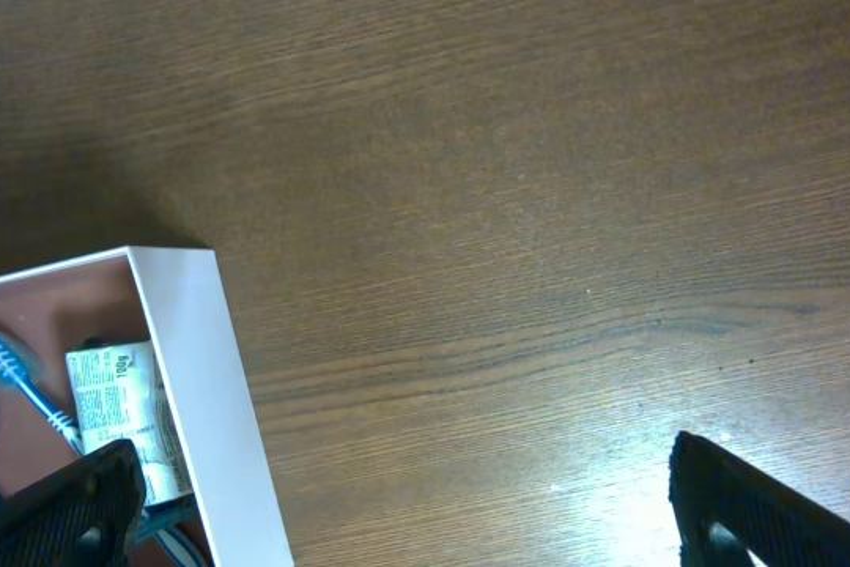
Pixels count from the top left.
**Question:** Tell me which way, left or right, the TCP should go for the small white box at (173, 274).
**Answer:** Should be left.

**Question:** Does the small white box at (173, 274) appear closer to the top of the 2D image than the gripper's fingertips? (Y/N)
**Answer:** Y.

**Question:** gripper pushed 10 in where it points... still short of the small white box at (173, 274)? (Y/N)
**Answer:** N

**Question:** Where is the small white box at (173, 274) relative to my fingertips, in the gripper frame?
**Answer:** The gripper should go 3.8 in to the left, 0.8 in down and 5.4 in forward.

